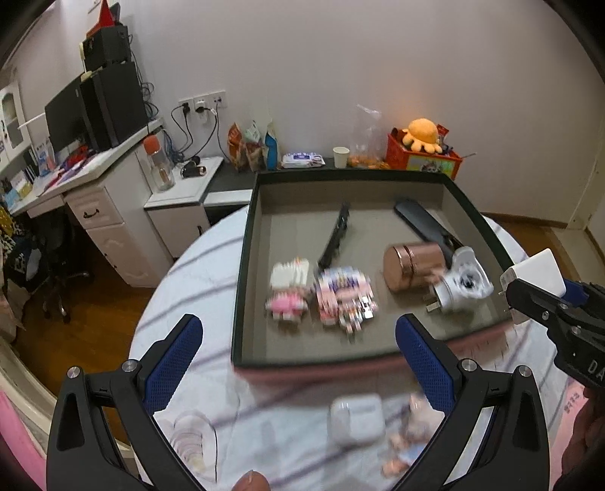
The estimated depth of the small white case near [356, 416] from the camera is 13.5 cm.
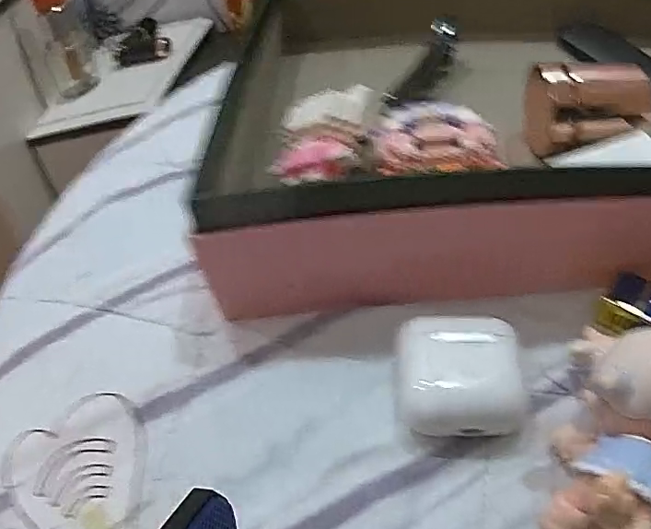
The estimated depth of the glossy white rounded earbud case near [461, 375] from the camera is 16.7 cm.
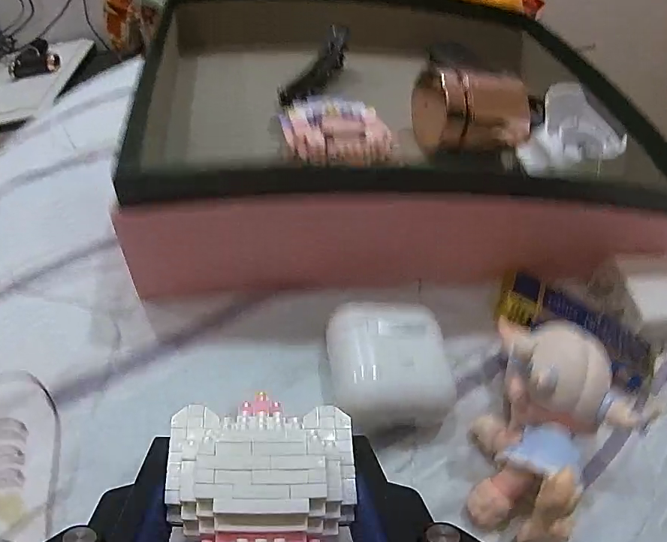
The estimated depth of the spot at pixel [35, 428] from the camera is 12.4 cm.
